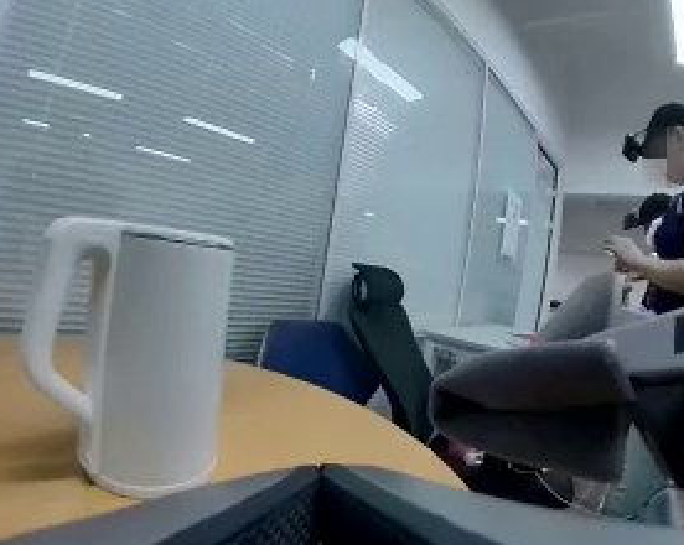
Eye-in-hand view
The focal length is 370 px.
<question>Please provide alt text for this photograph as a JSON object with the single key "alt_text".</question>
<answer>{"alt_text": "A white kettle on a wooden-topped table in an office with glass partitions, blinds and chairs, with people wearing headgear at the right."}</answer>
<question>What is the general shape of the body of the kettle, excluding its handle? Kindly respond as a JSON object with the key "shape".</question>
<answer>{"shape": "cylindrical"}</answer>
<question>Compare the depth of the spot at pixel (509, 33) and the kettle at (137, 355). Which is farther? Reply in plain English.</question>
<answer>It would be the spot at pixel (509, 33).</answer>
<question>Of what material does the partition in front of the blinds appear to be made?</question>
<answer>The partition appears to be made of glass.</answer>
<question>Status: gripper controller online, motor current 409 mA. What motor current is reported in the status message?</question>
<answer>The reported motor current is 409 mA.</answer>
